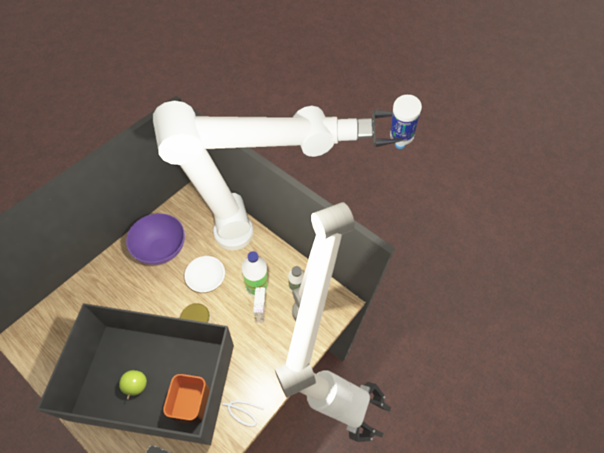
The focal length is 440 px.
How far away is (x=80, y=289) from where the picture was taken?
133.3cm

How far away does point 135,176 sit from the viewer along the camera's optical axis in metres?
1.320

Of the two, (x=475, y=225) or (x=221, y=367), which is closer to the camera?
(x=221, y=367)

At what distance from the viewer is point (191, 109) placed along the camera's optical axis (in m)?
1.027

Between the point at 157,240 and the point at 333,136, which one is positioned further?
the point at 157,240

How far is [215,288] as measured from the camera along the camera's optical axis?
1321 mm

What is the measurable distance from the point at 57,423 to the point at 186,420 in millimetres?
1039

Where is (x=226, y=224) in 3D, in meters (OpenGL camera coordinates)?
(-0.221, 0.006, -1.299)

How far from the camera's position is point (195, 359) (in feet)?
4.049

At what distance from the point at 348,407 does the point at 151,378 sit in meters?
0.635

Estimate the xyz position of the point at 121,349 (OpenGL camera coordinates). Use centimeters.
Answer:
(-50.9, -34.5, -124.1)

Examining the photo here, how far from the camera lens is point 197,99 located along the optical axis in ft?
9.117

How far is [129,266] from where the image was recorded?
137.9 centimetres

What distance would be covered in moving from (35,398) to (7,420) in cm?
12.3

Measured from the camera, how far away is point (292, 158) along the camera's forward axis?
2555 mm

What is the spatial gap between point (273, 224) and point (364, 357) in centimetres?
86.8

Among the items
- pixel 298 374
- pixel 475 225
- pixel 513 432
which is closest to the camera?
pixel 298 374
